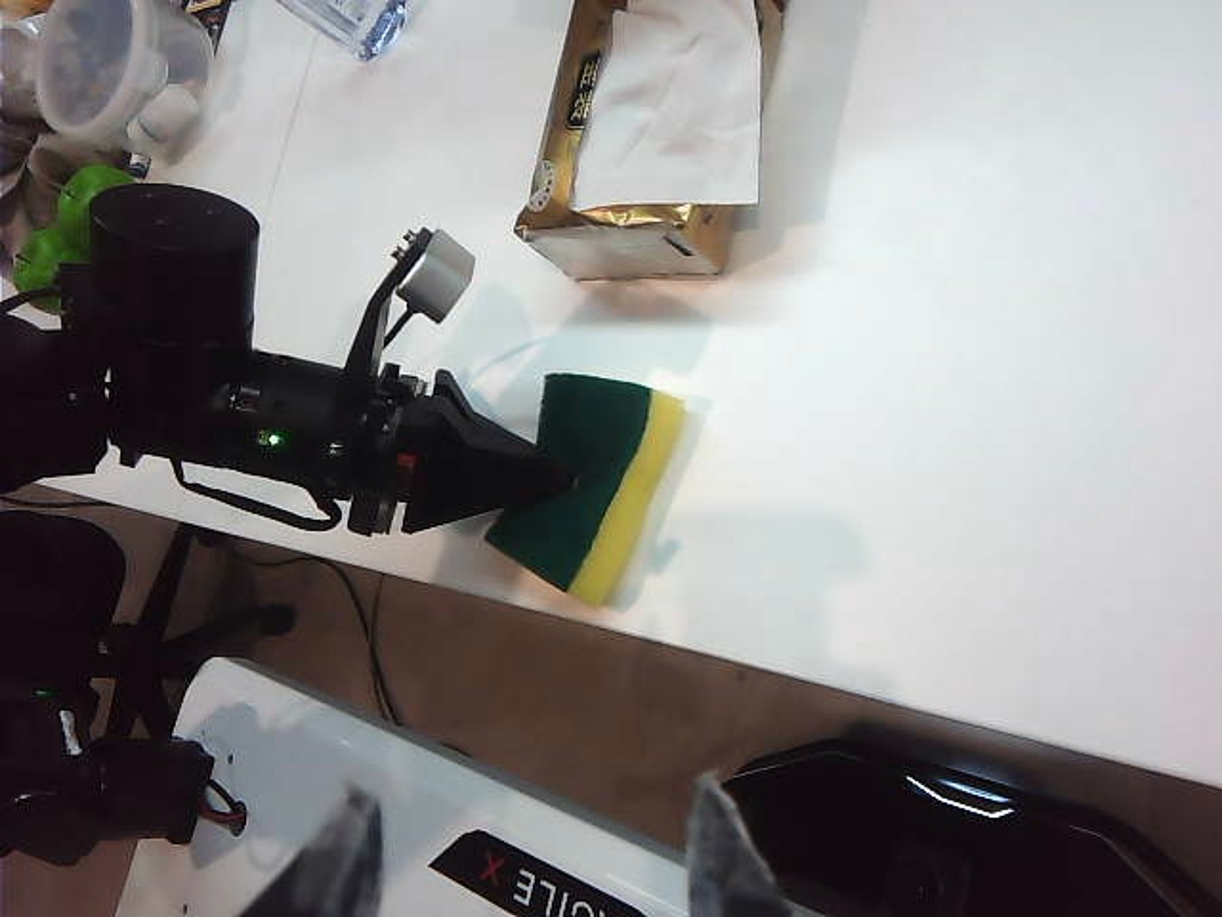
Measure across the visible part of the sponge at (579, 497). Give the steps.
True size ~ 10.2 cm
Endpoints: (547, 582), (624, 382)
Apparent size = sqrt((624 - 547)**2 + (582 - 382)**2) = 214 px
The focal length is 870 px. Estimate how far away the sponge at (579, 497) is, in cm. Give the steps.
Distance = focal length * true size / apparent size = 870 * 10.2 / 214 = 41.5 cm
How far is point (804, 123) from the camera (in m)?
0.41
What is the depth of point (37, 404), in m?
0.33
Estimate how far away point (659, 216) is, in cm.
38.5
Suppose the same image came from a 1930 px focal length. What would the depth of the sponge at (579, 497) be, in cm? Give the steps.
Distance = focal length * true size / apparent size = 1930 * 10.2 / 214 = 92.0 cm
